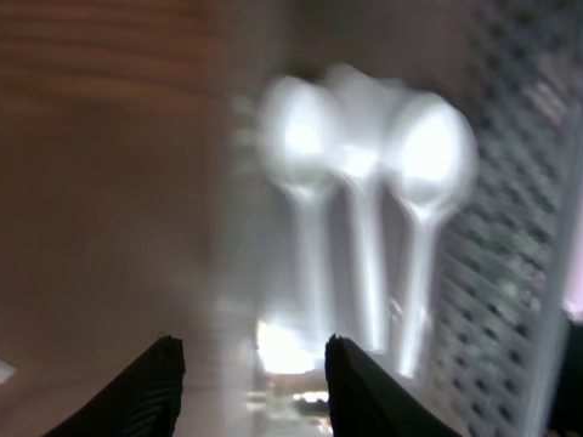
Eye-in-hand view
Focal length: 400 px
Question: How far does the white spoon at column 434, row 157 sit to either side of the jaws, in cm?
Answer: right 10.6 cm

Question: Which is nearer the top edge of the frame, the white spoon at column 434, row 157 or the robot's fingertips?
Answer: the white spoon at column 434, row 157

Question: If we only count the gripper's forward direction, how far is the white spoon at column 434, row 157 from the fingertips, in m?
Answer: approximately 0.147 m

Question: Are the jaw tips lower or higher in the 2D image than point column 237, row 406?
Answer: higher

